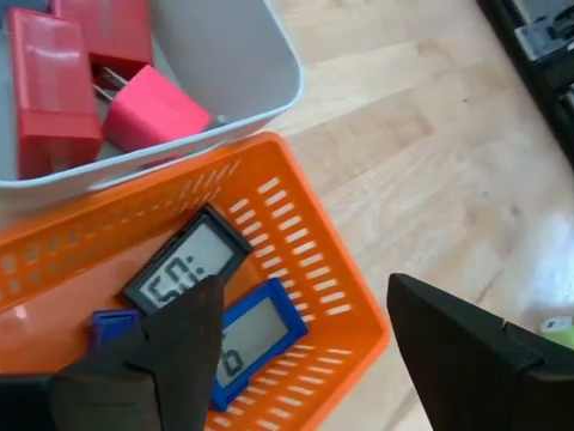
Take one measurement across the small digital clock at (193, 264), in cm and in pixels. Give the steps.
Physical size ≈ 6.0 cm
Endpoints: (146, 313), (232, 226)
Size in pixels = √((232 − 146)² + (313 − 226)²) = 122 px
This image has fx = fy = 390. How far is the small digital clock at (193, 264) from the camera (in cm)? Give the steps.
Distance = focal length × physical size / size in pixels = 390 × 6.0 / 122 = 19.2 cm
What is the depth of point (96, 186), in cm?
12.5
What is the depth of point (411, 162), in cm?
33.5
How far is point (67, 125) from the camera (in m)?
0.144
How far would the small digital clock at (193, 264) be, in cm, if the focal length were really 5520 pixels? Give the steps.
Distance = focal length × physical size / size in pixels = 5520 × 6.0 / 122 = 271.5 cm
